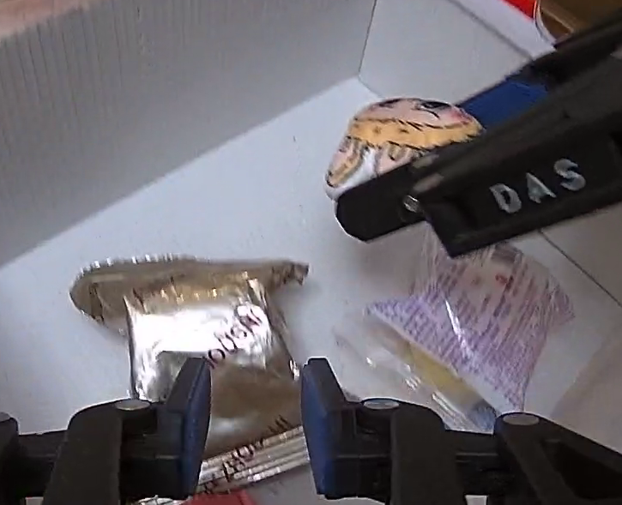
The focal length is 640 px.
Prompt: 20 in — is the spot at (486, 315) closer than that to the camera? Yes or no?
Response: yes

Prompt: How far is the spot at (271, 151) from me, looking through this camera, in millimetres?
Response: It's about 320 mm away.

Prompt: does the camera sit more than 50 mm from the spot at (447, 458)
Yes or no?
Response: yes

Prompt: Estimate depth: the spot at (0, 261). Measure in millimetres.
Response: Looks like 253 mm.

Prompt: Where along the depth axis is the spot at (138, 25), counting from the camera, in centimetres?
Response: Its depth is about 22.4 cm.

